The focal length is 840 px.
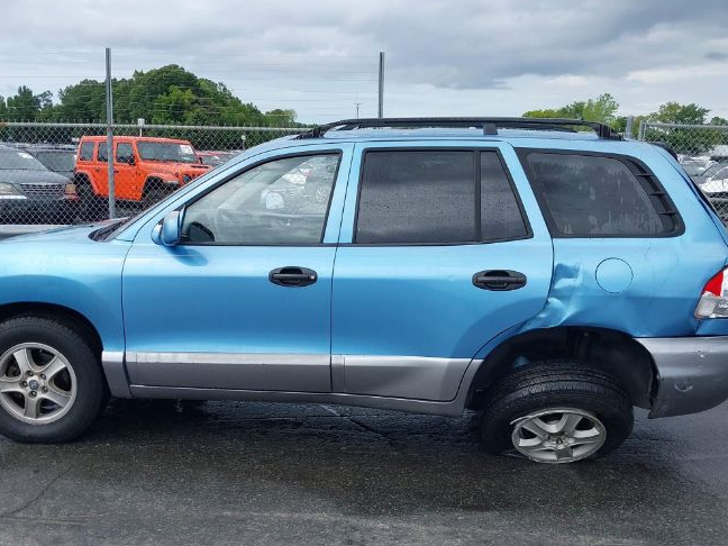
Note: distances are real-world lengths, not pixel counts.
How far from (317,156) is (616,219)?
160cm

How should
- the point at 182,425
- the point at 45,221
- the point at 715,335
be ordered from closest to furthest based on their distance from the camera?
the point at 715,335 < the point at 182,425 < the point at 45,221

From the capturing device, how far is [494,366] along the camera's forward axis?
14.5ft

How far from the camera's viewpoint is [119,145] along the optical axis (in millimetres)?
16579

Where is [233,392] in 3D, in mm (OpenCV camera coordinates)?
(-704, 643, 4477)

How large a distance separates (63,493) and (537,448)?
2.47 m

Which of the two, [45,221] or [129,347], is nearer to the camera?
[129,347]

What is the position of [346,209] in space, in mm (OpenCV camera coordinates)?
(-92, -334, 4423)

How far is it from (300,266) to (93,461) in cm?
157

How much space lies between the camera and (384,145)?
178 inches

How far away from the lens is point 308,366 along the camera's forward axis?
14.4ft

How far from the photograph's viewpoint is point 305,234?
4435 millimetres

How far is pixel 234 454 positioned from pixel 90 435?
914mm

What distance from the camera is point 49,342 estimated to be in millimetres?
4560

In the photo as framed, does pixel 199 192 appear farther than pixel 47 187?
No

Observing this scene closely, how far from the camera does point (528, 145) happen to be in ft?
14.7

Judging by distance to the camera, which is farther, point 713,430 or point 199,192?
point 713,430

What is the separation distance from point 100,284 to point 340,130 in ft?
5.40

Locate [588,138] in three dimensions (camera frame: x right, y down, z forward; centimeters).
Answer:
(122, -73, 463)

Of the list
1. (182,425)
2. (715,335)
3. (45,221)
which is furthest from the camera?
(45,221)

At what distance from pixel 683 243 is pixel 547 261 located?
69cm

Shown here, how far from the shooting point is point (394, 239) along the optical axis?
14.3ft

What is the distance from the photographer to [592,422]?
4.47m
